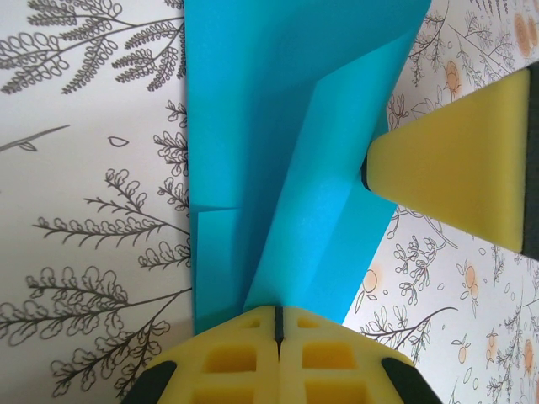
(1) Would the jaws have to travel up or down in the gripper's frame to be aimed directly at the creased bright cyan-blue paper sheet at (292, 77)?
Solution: up
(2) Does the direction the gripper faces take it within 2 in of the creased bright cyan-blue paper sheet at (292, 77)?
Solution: no
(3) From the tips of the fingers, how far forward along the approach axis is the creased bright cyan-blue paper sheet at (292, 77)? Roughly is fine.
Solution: 4 cm
